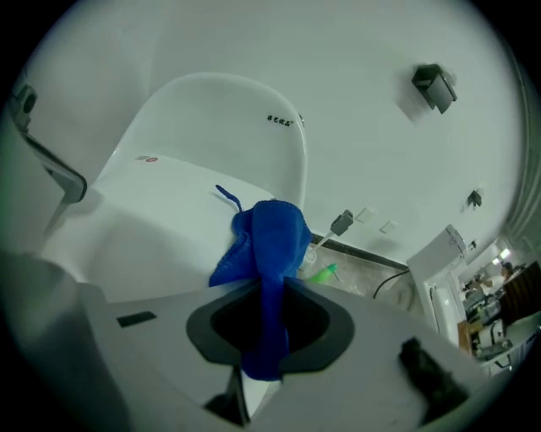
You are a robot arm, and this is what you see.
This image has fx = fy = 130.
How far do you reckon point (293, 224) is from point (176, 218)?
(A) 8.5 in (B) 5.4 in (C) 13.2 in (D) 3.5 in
(B) 5.4 in
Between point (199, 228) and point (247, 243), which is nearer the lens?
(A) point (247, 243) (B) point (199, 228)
(A) point (247, 243)
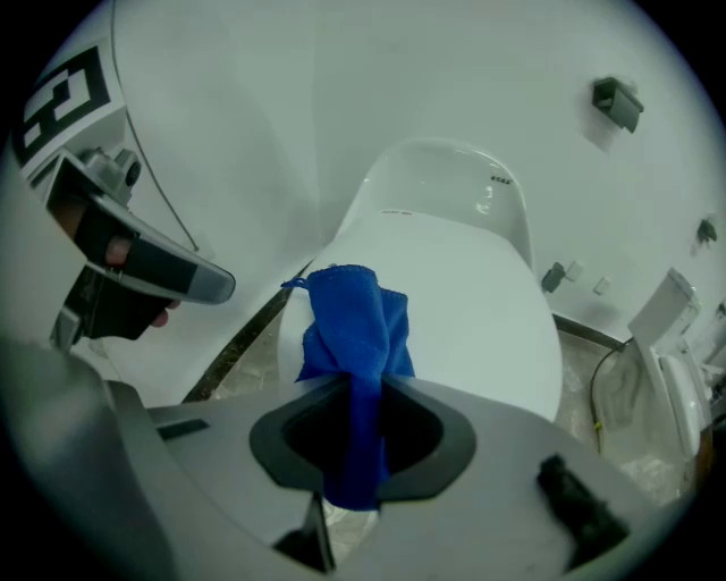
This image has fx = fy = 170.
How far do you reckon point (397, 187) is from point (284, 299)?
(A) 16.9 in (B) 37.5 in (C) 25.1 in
(C) 25.1 in
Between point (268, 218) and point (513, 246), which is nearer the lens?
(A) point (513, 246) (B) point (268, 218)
(A) point (513, 246)
